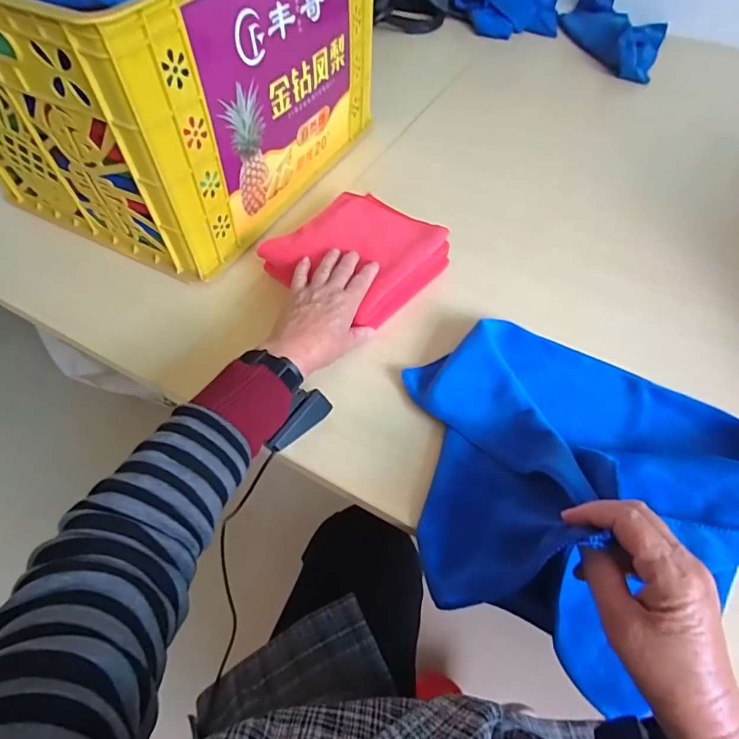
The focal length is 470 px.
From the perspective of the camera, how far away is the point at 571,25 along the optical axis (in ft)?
3.688

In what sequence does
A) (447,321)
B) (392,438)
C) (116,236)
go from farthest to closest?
(116,236) > (447,321) > (392,438)

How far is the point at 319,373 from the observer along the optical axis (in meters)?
0.509

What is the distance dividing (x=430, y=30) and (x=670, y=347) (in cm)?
95.6

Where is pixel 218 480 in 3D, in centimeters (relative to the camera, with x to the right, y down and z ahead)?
(-11.2, 8.2, 34.6)

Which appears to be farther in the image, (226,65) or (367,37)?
(367,37)

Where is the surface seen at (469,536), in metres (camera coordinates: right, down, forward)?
(0.085, 0.141, 0.394)

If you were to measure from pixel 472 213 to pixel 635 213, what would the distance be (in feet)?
0.859

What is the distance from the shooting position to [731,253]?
67.2 cm

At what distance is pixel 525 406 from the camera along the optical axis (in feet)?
1.508

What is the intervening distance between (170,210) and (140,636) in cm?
42.4

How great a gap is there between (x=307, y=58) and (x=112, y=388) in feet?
3.655

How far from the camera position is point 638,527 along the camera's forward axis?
27.7cm

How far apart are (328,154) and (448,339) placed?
0.396 meters

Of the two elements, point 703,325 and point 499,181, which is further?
point 499,181

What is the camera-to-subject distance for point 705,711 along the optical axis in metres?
0.242

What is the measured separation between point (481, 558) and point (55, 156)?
2.099 ft

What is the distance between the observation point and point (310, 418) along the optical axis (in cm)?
44.9

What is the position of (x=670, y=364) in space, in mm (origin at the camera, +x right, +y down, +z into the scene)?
(394, -7, 609)

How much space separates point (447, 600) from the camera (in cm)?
36.5

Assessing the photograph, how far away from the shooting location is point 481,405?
0.465 m

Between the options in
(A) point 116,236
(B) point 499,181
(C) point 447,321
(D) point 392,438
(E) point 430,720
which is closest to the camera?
(E) point 430,720
